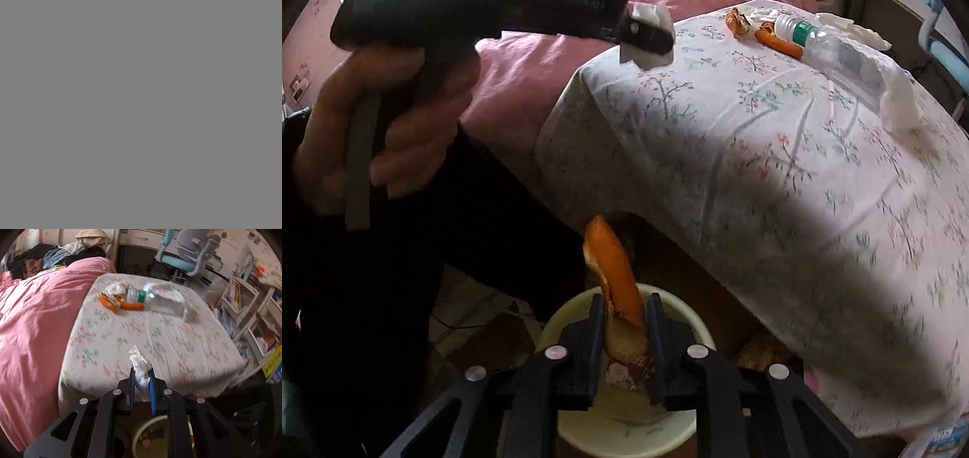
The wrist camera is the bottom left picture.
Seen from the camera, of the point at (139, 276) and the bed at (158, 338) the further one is the point at (139, 276).
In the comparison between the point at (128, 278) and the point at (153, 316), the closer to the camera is the point at (153, 316).
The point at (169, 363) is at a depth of 19.4 cm.
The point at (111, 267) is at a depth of 50.8 cm.
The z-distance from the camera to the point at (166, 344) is 22.2 cm.
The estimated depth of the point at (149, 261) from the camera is 125.4 cm.
